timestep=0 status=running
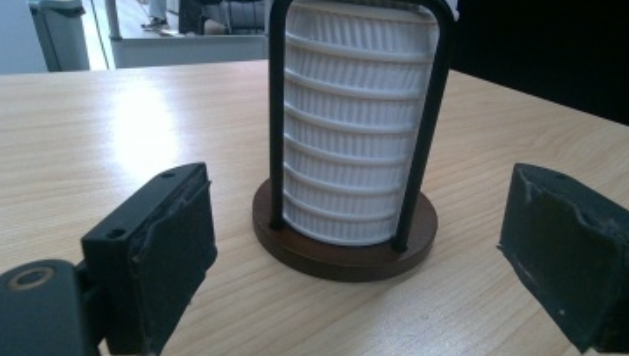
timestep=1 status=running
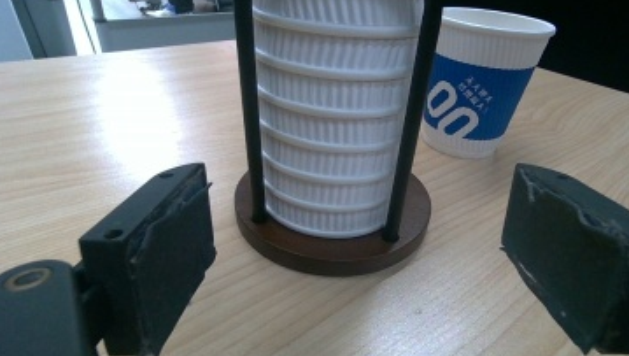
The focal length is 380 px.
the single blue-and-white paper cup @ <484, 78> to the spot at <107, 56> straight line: 41 centimetres
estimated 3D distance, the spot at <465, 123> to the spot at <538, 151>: 8 centimetres
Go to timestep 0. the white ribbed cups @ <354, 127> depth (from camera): 16 centimetres
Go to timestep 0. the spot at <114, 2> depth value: 159 centimetres
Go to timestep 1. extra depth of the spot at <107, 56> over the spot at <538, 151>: 16 centimetres
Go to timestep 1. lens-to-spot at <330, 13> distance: 13 centimetres
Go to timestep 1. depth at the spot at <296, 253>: 17 centimetres
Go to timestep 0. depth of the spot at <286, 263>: 19 centimetres
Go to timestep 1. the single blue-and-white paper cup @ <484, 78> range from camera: 24 centimetres
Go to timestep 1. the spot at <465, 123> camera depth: 26 centimetres
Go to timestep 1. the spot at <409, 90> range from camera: 15 centimetres
